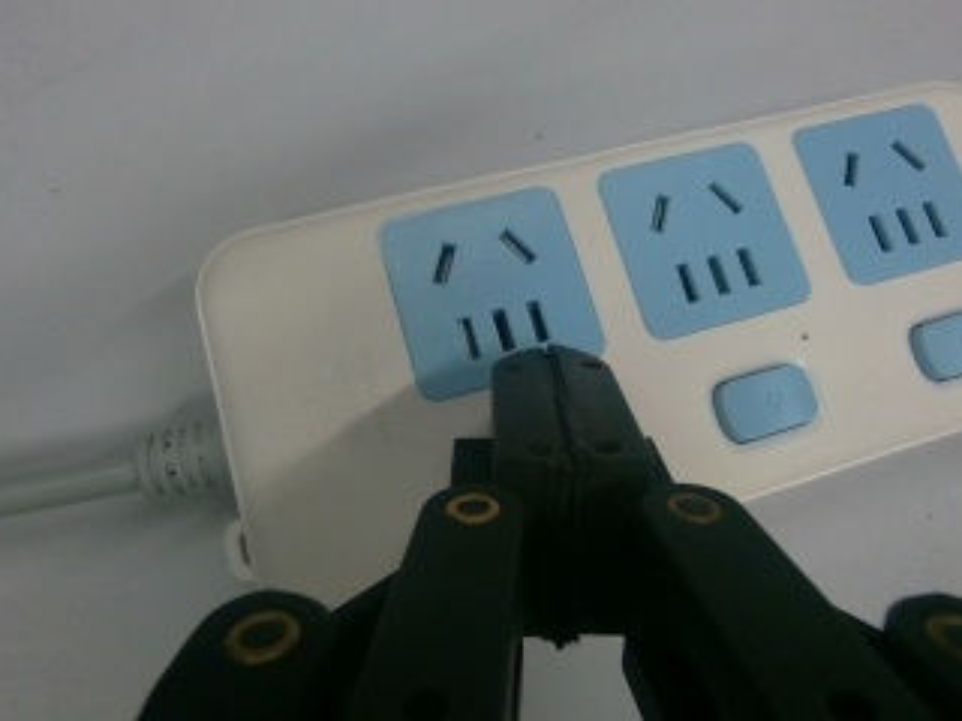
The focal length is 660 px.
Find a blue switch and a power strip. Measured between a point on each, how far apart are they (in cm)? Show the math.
Blue switch: pixel (765, 401), depth ≈ 11.8 cm
Power strip: pixel (798, 262), depth ≈ 12.5 cm
Difference across the image ≈ 2.8 cm
Depth difference = 12.5 − 11.8 = 0.7 cm
Distance = √(difference across the image² + depth difference²) = √(2.8² + 0.7²) = 2.9 cm
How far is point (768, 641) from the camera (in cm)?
5.3
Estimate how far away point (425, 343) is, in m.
0.114
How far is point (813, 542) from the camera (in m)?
0.146
